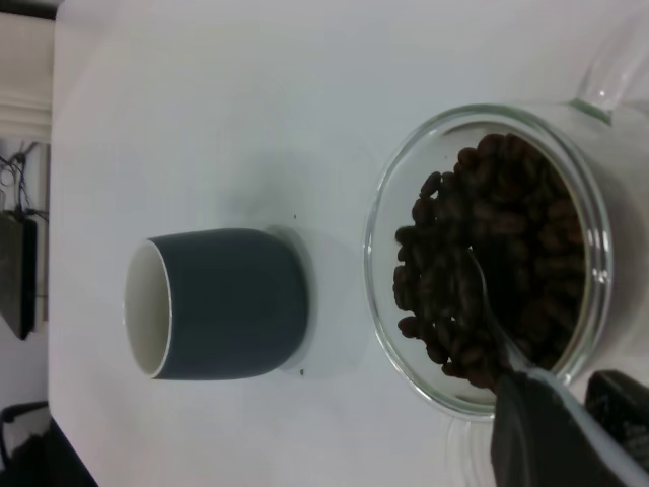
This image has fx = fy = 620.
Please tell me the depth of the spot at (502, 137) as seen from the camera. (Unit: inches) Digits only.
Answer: 7.2
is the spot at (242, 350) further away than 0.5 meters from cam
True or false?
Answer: false
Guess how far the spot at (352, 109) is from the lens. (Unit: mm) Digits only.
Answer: 343
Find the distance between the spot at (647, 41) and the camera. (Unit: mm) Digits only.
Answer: 213
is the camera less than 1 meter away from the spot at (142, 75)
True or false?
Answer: true
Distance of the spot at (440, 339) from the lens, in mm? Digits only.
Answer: 194
